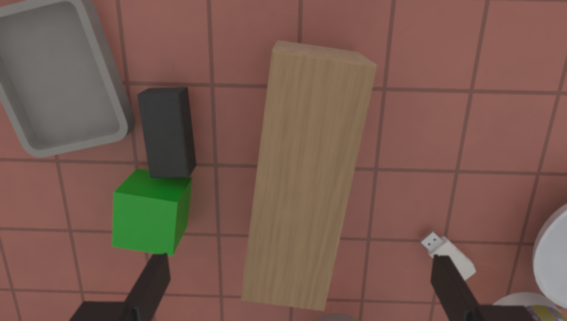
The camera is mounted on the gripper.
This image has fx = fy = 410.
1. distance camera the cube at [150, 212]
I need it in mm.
The cube at [150, 212] sits about 260 mm away.
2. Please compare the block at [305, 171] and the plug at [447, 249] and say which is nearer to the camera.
Looks like the block.
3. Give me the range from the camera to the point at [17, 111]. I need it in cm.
Around 26.9 cm.
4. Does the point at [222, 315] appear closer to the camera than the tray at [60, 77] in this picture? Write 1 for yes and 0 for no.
0
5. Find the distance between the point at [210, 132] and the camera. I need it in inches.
The depth is 11.1 in.
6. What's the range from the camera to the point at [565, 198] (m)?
Close to 0.294 m.
